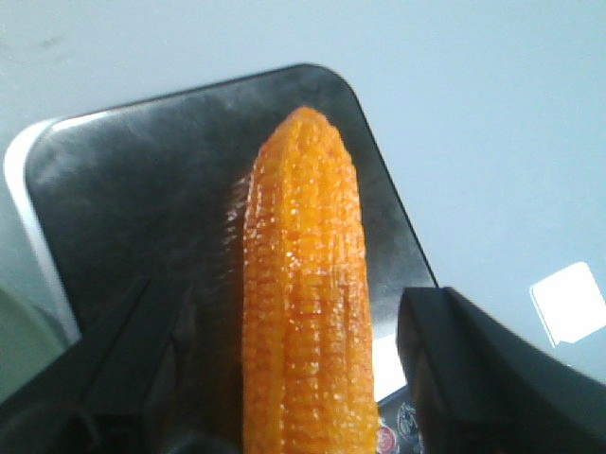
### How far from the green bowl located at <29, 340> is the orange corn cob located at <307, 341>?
3.6 in

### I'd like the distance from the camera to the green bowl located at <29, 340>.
6.0 in

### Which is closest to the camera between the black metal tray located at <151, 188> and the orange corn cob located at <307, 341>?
the orange corn cob

